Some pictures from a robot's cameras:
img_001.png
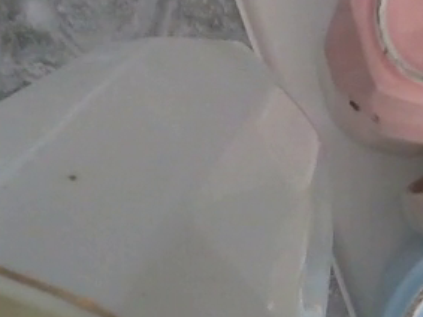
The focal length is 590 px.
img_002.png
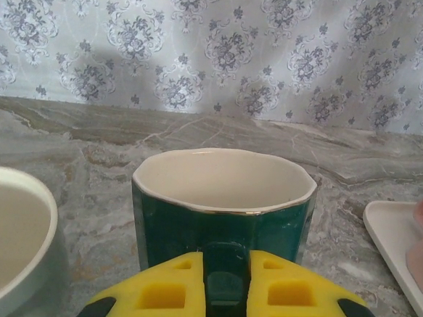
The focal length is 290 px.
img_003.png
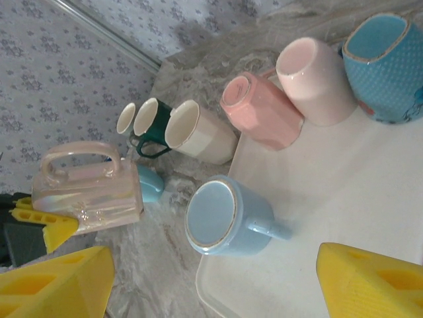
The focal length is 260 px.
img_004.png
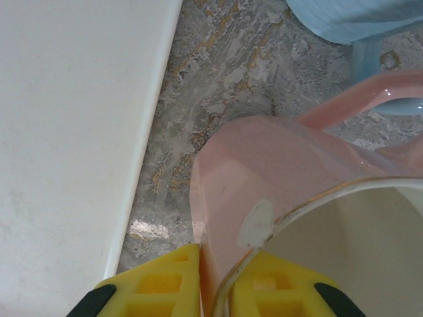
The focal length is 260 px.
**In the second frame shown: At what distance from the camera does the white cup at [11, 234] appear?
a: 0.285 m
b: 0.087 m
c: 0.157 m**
c: 0.157 m

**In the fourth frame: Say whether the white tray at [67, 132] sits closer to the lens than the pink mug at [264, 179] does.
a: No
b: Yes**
a: No

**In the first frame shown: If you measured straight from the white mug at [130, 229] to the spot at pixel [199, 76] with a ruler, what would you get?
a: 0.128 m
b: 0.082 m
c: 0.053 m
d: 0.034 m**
c: 0.053 m

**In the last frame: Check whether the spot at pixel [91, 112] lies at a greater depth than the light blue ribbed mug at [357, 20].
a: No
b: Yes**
b: Yes

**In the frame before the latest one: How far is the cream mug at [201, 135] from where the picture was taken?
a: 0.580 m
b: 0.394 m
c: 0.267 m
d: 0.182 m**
b: 0.394 m

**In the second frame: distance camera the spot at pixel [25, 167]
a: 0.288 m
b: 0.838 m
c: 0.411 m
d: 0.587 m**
a: 0.288 m

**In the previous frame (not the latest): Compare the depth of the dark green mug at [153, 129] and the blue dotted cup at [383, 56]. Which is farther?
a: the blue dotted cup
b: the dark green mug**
b: the dark green mug

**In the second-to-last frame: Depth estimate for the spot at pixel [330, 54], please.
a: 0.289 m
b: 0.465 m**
a: 0.289 m

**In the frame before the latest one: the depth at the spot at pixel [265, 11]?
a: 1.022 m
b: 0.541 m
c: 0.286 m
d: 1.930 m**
b: 0.541 m

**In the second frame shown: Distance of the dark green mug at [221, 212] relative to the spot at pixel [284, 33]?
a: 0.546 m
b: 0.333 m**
b: 0.333 m

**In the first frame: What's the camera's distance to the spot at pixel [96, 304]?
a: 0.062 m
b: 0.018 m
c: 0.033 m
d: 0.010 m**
a: 0.062 m

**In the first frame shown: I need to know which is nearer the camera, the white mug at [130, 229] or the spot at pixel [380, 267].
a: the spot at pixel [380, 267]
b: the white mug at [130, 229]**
b: the white mug at [130, 229]

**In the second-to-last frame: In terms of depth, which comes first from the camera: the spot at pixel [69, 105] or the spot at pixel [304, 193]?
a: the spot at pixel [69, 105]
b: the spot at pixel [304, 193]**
b: the spot at pixel [304, 193]

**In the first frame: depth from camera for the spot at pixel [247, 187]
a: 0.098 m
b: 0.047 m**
a: 0.098 m

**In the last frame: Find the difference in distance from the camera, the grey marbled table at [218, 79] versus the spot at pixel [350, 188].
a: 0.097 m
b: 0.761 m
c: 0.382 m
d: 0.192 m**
a: 0.097 m

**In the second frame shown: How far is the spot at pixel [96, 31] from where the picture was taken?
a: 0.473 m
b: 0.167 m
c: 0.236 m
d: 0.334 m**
d: 0.334 m

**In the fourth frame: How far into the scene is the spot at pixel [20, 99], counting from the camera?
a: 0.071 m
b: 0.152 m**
b: 0.152 m

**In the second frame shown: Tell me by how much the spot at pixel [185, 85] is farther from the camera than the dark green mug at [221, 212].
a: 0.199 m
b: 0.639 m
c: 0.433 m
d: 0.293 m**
d: 0.293 m

